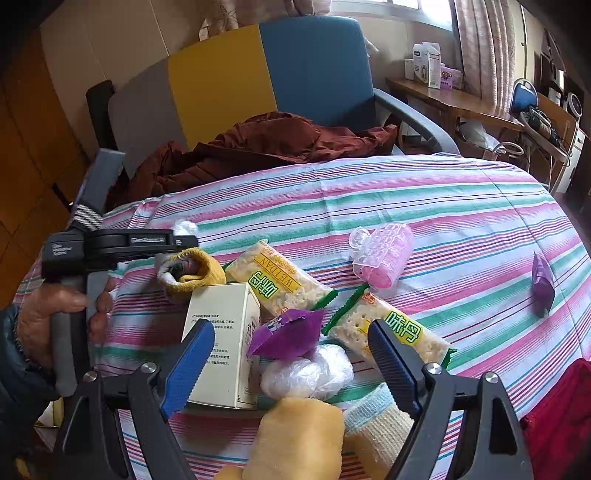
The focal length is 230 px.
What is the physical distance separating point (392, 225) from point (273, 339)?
0.540 ft

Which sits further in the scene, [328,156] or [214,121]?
[214,121]

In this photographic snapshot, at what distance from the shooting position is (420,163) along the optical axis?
32.9 cm

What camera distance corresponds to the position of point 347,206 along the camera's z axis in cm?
28.7

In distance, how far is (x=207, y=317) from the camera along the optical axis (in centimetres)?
16.5

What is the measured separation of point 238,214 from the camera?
31.4 centimetres

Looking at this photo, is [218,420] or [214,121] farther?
[214,121]

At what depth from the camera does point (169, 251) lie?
0.20 meters

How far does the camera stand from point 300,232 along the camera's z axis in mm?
274

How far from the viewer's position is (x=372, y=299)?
0.614 feet

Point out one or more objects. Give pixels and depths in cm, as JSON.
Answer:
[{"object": "striped cloth", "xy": [406, 192], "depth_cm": 28.8}, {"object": "pink hair roller", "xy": [381, 254], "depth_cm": 19.8}, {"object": "brown jacket", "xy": [258, 144], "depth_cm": 43.5}, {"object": "rolled yellow sock", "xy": [191, 270], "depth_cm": 19.0}, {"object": "purple packet", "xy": [288, 332], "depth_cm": 14.4}, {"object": "white box", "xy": [222, 339], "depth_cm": 15.2}]

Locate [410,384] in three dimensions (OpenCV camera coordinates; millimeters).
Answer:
(43, 45, 64)

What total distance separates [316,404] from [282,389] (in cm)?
3.2

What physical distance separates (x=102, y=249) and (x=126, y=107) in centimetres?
100.4

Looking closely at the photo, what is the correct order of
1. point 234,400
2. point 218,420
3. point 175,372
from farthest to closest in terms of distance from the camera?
point 218,420 > point 234,400 > point 175,372

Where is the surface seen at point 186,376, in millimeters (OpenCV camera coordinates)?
(-43, 50, 79)

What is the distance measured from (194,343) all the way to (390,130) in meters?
0.58

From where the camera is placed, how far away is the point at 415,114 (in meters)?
0.50
